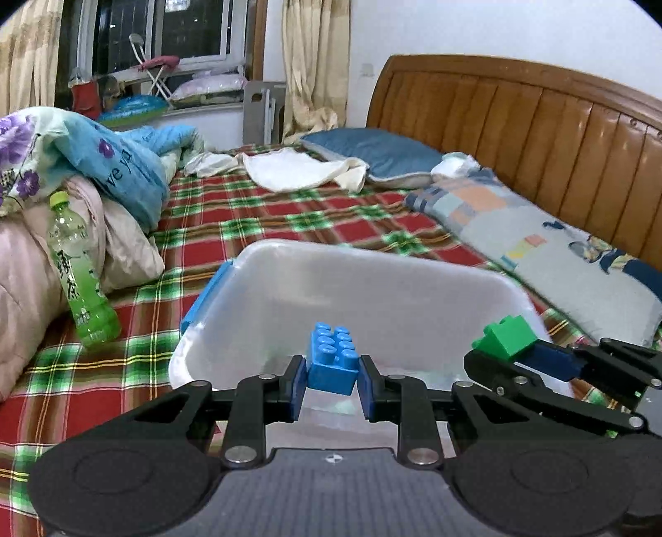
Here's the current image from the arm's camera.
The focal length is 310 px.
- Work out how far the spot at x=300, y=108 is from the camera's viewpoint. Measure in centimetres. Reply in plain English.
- The spot at x=300, y=108 is at a depth of 157.1 centimetres.
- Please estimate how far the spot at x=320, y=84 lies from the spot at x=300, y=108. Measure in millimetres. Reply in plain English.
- The straight-line distance between the spot at x=320, y=84 and the spot at x=300, y=108 is 286 millimetres.
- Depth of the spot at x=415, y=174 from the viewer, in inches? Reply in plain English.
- The estimated depth of the spot at x=415, y=174 from the camera is 33.8 inches.
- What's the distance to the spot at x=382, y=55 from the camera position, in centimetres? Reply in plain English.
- From the lens, the spot at x=382, y=55 is about 134.2 centimetres away.
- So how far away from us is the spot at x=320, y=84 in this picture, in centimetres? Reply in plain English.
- The distance between the lens and the spot at x=320, y=84 is 164.4 centimetres.
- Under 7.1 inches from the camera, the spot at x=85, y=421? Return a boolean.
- false
